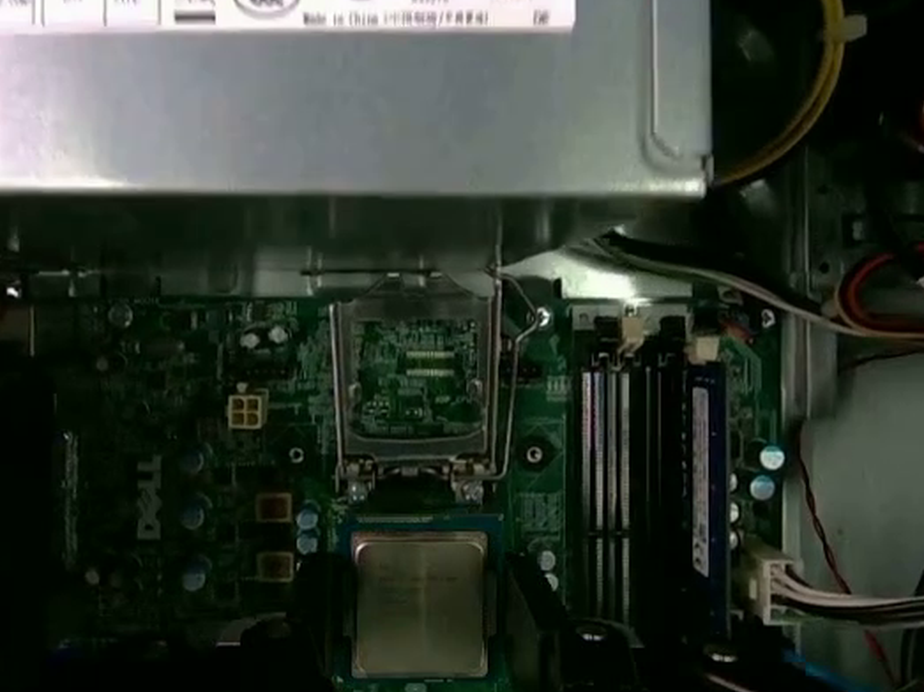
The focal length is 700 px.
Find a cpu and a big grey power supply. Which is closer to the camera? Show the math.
Cpu: pixel (421, 602), depth ≈ 15.2 cm
Big grey power supply: pixel (260, 103), depth ≈ 8.1 cm
Depths: 8.1 < 15.2
Closer: big grey power supply
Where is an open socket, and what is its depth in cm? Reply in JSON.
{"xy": [417, 375], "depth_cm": 22.3}
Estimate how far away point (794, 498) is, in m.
0.232
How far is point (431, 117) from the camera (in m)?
0.081
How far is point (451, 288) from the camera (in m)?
0.218
